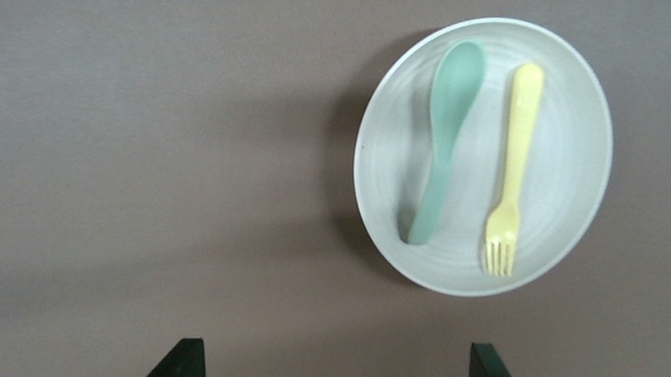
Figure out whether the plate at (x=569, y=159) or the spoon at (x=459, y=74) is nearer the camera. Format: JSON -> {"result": "spoon"}
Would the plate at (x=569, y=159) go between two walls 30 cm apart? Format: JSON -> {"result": true}
